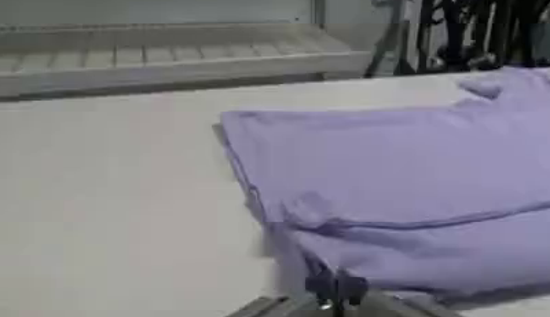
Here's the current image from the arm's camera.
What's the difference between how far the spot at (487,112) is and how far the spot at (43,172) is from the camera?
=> 11.1 centimeters
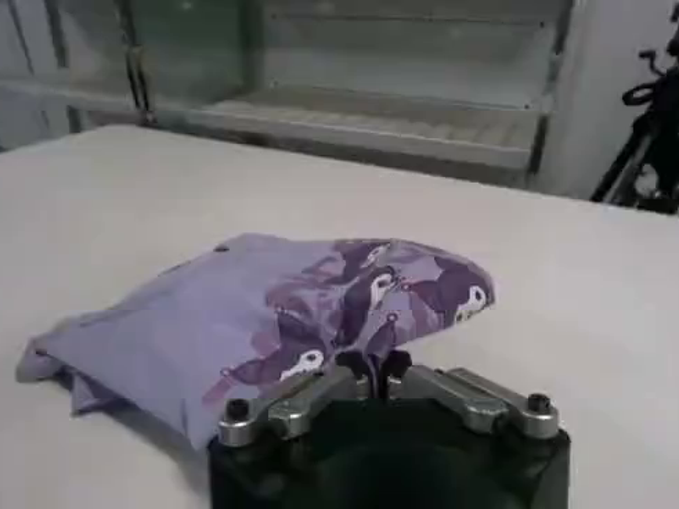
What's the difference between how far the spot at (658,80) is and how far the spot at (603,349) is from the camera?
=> 56.1 centimeters
